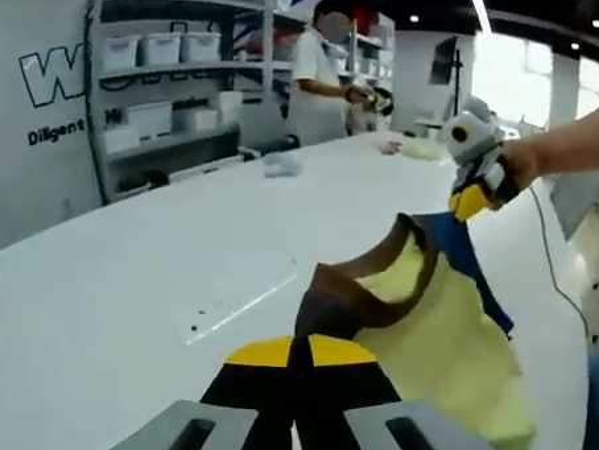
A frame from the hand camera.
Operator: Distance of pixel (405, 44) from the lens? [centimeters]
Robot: Its depth is about 429.1 cm.
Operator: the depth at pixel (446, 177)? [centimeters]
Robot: Looks like 101.4 cm.
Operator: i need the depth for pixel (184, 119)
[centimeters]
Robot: 213.0 cm or so.
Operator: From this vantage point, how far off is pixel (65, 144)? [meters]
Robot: I'd say 1.612 m.
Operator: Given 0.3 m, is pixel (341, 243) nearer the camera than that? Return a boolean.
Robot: False
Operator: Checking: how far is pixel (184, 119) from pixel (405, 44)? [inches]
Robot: My estimate is 178.2 in.
